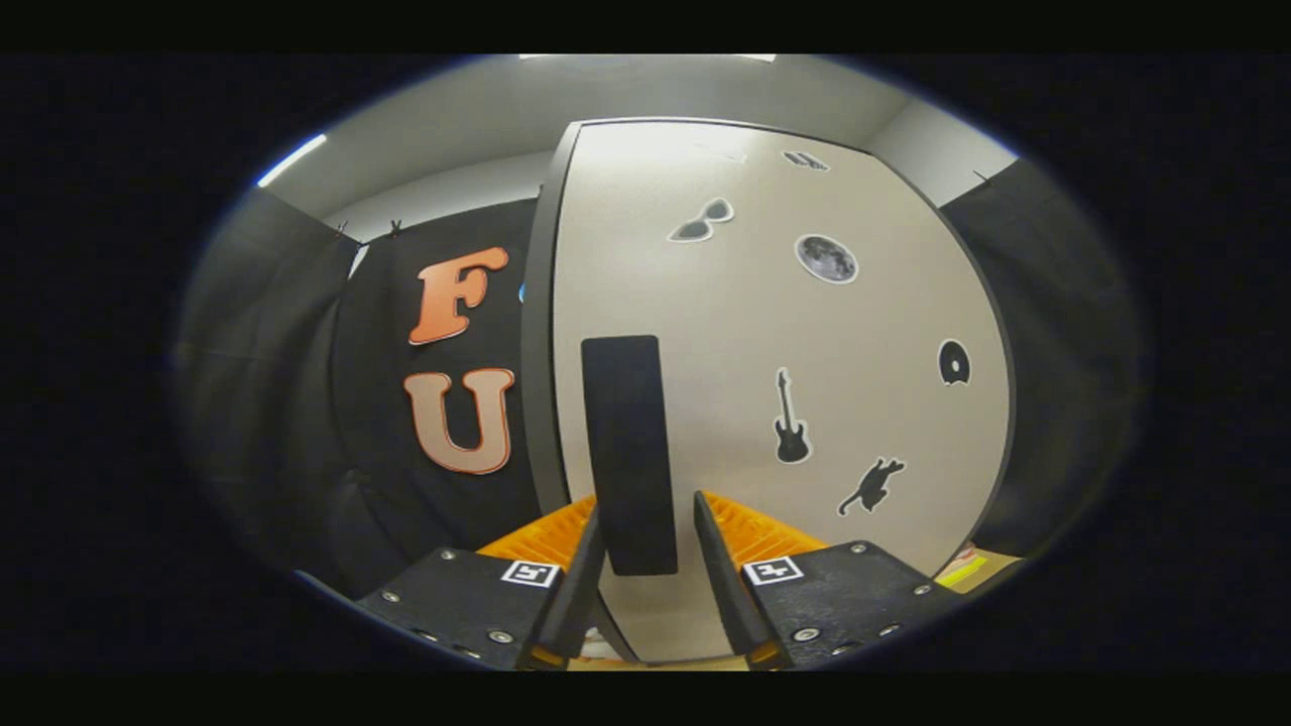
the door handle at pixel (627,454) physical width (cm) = 3.2
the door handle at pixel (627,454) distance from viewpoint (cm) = 12.7
